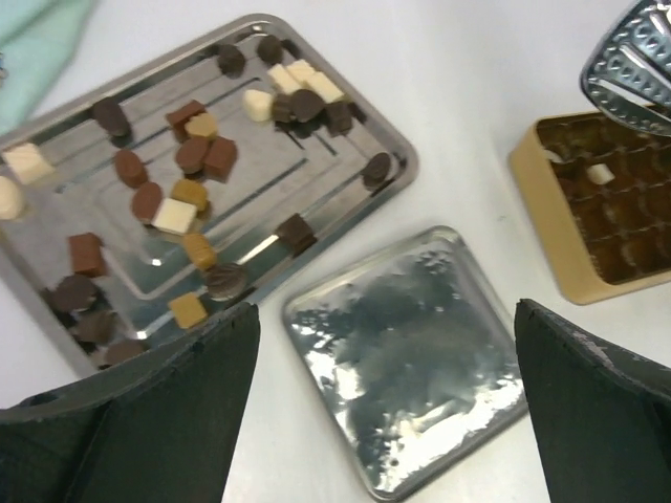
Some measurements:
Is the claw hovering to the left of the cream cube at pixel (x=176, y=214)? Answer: No
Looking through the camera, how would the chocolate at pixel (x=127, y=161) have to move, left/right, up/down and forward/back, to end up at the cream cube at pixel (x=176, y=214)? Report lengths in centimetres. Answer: 4.9 cm right; 4.7 cm down; 1.2 cm back
